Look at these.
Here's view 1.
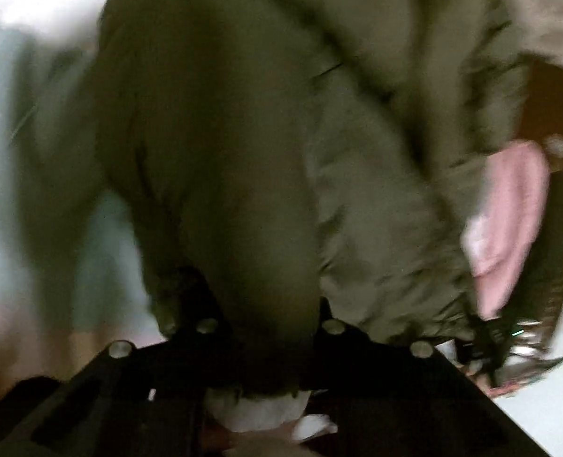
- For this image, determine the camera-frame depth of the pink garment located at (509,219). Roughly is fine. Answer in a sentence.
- The camera is separated from the pink garment located at (509,219) by 80 cm.
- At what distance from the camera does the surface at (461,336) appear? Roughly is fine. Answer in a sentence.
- The range from the camera to the surface at (461,336) is 32 cm.
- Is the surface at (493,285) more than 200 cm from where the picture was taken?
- no
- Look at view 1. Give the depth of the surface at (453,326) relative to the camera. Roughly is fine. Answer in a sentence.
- The camera is separated from the surface at (453,326) by 32 cm.
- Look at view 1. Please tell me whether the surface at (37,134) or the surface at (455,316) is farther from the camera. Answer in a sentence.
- Of the surface at (37,134) and the surface at (455,316), the one sitting further away is the surface at (455,316).
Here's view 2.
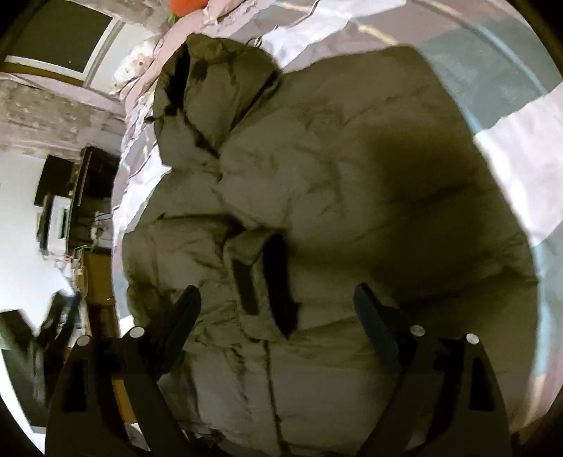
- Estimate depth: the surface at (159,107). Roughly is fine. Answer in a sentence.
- The surface at (159,107) sits 34 cm from the camera.
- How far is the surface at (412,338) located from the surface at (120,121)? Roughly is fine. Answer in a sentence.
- distance from the surface at (412,338) to the surface at (120,121) is roughly 182 cm
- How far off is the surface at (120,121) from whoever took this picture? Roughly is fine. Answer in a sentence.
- In this image, the depth of the surface at (120,121) is roughly 112 cm.
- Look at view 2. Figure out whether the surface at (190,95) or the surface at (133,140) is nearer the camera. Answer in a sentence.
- Comparing how far the surface at (133,140) and the surface at (190,95) are from the camera, the nearer is the surface at (190,95).
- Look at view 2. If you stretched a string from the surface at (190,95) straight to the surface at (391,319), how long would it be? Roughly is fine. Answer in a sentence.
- The 3D distance between the surface at (190,95) and the surface at (391,319) comes to 33 cm.
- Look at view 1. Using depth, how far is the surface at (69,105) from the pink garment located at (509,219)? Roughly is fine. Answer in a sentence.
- The straight-line distance between the surface at (69,105) and the pink garment located at (509,219) is 116 cm.
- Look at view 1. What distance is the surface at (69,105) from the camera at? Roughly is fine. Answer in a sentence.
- Relative to the camera, the surface at (69,105) sits at a depth of 9 cm.
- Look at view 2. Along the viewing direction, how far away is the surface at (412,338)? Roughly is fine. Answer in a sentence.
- The surface at (412,338) sits 7 cm from the camera.
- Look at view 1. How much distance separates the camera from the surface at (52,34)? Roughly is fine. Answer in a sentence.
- In camera coordinates, the surface at (52,34) has a depth of 7 cm.
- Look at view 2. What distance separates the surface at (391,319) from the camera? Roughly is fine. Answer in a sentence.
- The camera is separated from the surface at (391,319) by 8 cm.
